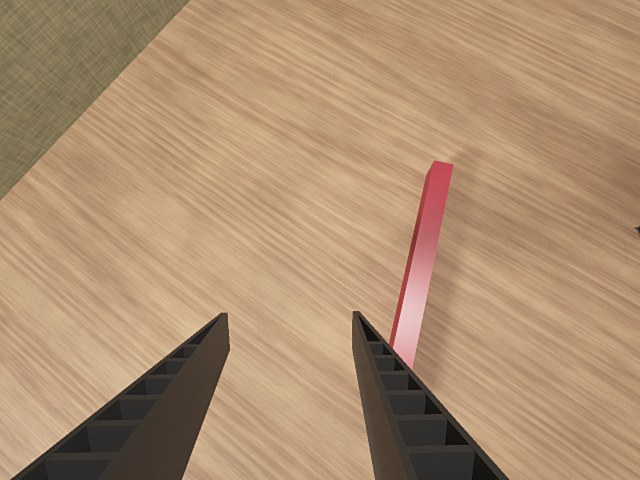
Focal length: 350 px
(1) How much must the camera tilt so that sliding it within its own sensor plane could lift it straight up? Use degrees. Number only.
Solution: 75
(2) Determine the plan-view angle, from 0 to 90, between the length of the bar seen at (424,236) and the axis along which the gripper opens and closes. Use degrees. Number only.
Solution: 74
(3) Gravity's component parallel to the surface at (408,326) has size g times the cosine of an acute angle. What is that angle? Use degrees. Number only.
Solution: 90
